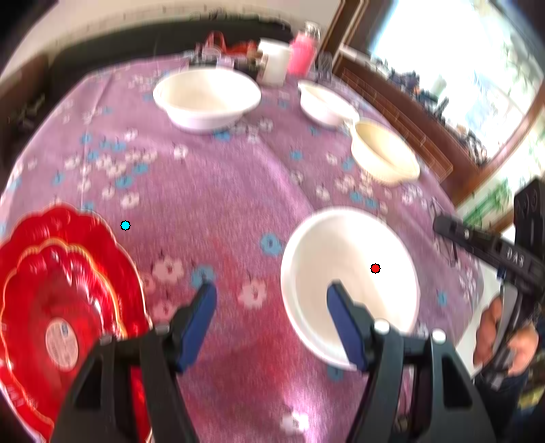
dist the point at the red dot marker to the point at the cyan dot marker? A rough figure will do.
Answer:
24 centimetres
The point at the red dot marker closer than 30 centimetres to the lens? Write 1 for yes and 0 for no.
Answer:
1
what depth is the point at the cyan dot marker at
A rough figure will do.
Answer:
16 centimetres
